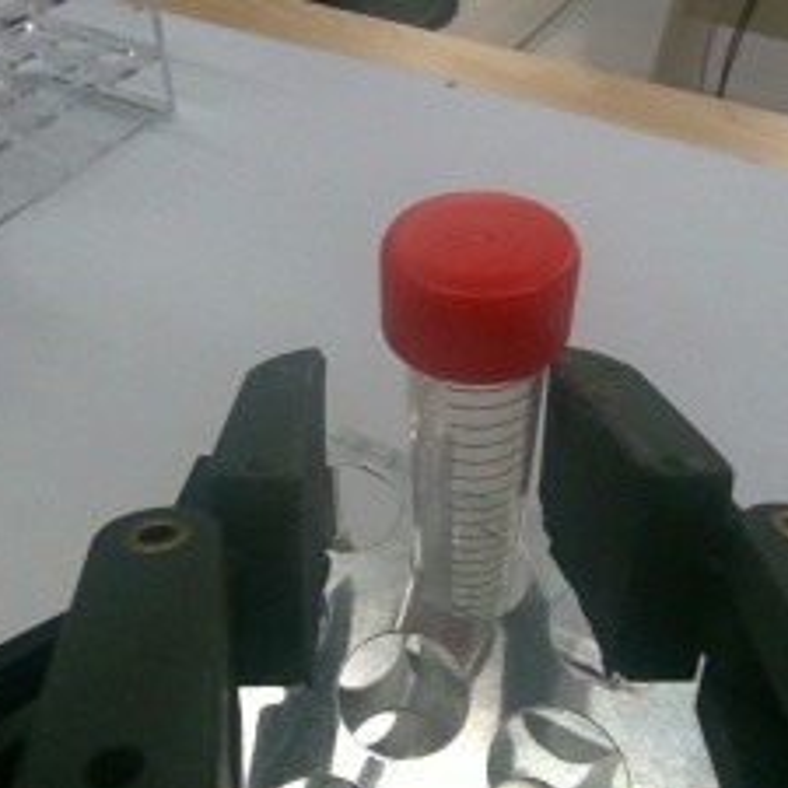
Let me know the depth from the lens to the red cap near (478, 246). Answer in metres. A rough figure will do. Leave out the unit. 0.07
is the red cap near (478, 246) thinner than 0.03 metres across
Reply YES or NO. YES
